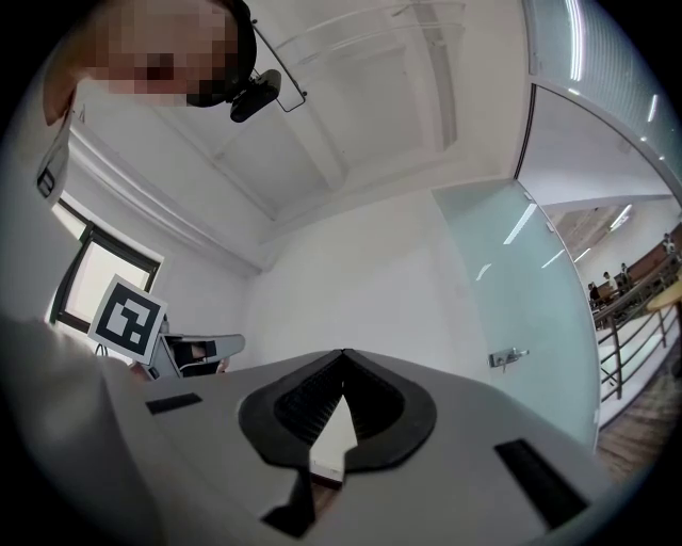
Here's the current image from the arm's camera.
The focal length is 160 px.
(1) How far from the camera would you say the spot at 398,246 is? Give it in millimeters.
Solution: 1262
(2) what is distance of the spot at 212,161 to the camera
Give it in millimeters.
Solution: 1555
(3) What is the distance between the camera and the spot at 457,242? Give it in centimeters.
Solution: 104.2
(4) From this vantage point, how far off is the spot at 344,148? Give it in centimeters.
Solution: 186.8
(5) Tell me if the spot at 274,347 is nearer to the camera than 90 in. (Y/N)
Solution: Y
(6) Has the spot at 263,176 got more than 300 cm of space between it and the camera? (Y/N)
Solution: N
